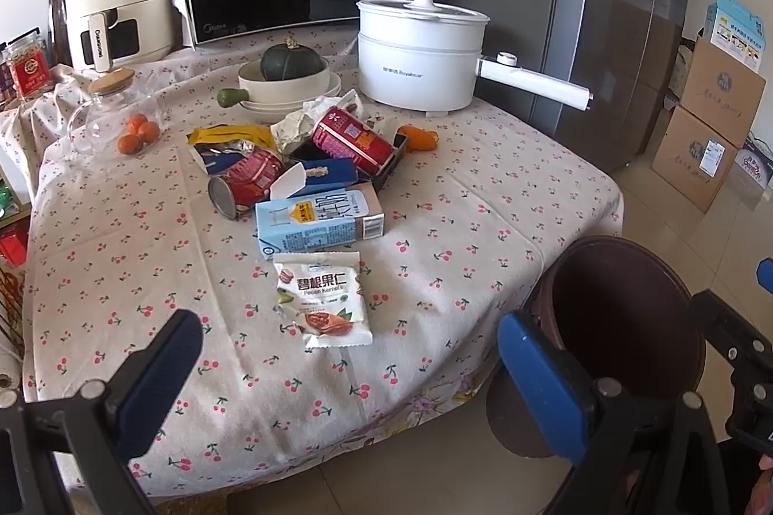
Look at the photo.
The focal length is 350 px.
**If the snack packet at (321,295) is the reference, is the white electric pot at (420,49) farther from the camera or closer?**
farther

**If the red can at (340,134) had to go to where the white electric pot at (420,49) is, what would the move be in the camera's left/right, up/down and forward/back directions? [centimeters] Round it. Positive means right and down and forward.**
(+12, -17, +13)

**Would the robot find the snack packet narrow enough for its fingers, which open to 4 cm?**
no

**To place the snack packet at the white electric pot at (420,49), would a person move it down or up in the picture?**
up

